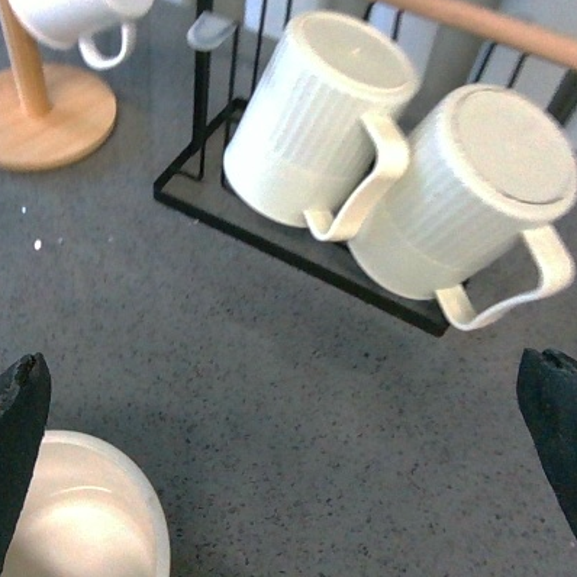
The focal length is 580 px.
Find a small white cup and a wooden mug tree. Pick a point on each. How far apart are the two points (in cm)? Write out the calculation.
Small white cup: pixel (493, 174), depth ≈ 26.0 cm
Wooden mug tree: pixel (35, 116), depth ≈ 47.5 cm
Difference across the image ≈ 28.4 cm
Depth difference = 47.5 - 26.0 = 21.5 cm
Straight-line distance = sqrt(difference across the image^2 + depth difference^2) = sqrt(28.4^2 + 21.5^2) = 35.6 cm
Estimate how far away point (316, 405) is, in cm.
34.0
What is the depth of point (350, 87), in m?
0.279
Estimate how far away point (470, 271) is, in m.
0.302
